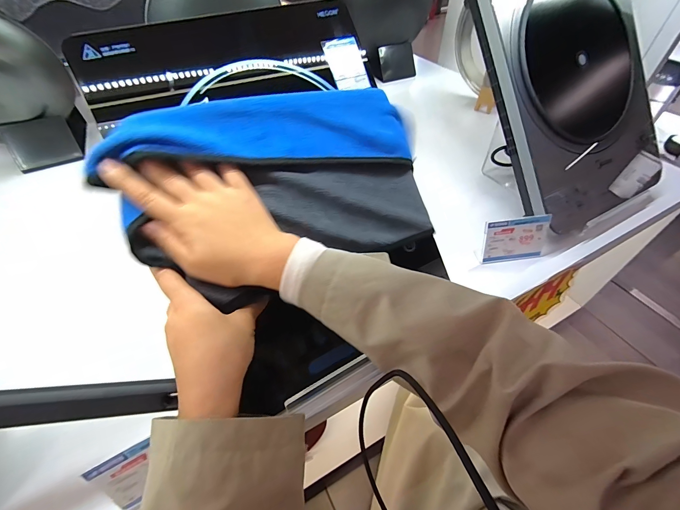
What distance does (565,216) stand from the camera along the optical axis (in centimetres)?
47.4

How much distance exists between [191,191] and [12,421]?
0.758ft

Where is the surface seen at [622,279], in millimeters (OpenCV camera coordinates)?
(971, 82, 1066)

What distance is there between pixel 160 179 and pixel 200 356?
167 mm

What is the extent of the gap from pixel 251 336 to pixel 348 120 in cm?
25.8

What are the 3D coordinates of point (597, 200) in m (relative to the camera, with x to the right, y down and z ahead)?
(0.438, -0.094, 0.527)

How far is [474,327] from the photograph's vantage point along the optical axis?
255 millimetres

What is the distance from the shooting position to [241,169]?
0.313m

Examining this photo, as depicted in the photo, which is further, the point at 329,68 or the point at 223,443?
the point at 329,68

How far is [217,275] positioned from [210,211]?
0.059 meters

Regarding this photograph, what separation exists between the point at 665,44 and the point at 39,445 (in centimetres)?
113.4

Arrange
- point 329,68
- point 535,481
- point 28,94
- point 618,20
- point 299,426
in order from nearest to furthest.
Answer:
point 535,481 → point 299,426 → point 329,68 → point 618,20 → point 28,94

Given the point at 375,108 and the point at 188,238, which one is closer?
the point at 188,238

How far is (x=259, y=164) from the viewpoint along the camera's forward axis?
1.051ft

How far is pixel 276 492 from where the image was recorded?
234 millimetres

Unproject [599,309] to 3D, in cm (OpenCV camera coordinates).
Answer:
(82.9, 17.4, 99.0)

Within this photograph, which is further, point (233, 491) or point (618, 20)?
point (618, 20)

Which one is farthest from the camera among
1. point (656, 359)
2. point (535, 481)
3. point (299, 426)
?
point (656, 359)

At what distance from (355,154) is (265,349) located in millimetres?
246

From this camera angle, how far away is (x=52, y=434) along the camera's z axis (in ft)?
1.115

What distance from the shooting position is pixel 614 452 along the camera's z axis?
0.182 metres

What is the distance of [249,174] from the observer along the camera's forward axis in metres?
0.316

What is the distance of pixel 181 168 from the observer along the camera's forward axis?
292 millimetres
